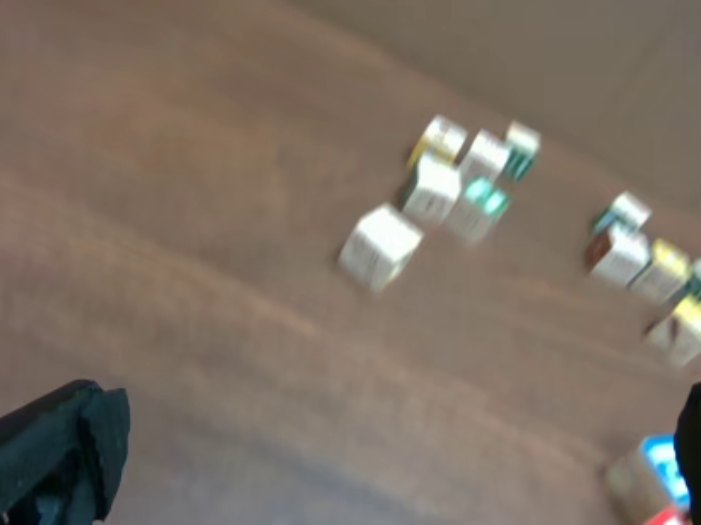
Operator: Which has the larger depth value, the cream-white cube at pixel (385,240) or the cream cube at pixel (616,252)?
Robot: cream cube
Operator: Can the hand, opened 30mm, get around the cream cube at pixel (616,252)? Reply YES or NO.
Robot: NO
